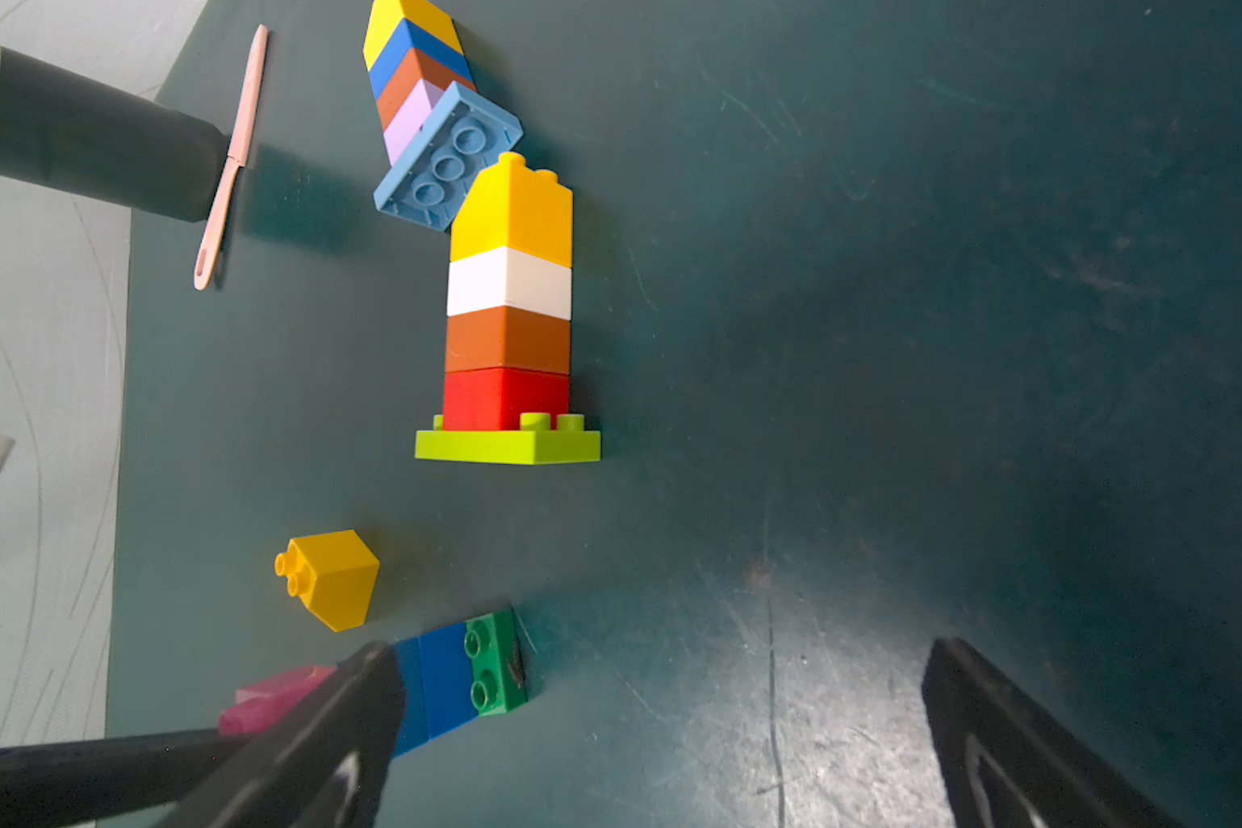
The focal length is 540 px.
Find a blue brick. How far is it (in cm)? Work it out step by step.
Position in the image: (470, 132)
Edges: (407, 220), (491, 102)
Size in the image = √((491 − 407)² + (220 − 102)²) = 145 px
Actual size ≈ 6.5 cm
Distance = focal length × actual size ÷ size in the image = 540 × 6.5 ÷ 145 = 24.2 cm
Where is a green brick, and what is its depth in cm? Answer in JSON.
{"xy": [491, 644], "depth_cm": 20.1}
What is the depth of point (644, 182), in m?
0.195
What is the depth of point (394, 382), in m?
0.275
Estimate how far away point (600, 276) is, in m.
0.203
